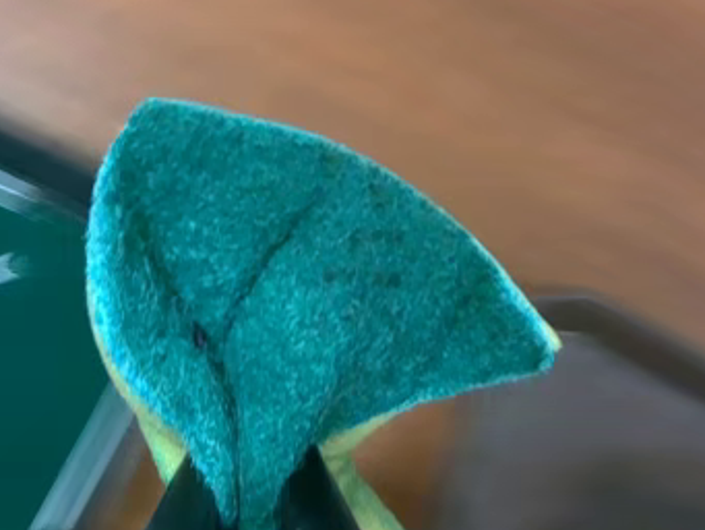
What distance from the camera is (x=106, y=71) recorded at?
0.26 metres

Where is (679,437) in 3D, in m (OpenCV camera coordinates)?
(0.126, 0.067, 0.284)

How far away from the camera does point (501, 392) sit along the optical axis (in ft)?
0.87

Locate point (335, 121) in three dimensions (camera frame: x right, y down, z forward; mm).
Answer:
(-8, -62, 288)

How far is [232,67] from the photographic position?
281 mm

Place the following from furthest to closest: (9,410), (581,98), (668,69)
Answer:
(668,69)
(581,98)
(9,410)

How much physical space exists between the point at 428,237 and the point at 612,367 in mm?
216

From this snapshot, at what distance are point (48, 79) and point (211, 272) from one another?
0.684ft

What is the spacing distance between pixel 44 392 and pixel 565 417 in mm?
191

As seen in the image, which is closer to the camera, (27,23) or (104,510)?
(104,510)

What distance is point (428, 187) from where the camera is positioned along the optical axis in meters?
0.29

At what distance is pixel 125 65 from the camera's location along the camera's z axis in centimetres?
26.5

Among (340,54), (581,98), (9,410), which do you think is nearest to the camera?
(9,410)

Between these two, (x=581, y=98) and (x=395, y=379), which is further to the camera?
(x=581, y=98)

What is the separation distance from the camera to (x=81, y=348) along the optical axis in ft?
0.70

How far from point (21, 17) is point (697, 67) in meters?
0.34

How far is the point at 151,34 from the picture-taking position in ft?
0.90

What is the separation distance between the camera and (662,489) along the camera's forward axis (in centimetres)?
27.4

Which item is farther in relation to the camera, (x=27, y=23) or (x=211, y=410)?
(x=27, y=23)

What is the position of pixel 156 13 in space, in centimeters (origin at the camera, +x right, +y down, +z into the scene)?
(-8.5, -10.9, 27.8)

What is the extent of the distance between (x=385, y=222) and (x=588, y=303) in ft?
0.68

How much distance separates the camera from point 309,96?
28.9cm
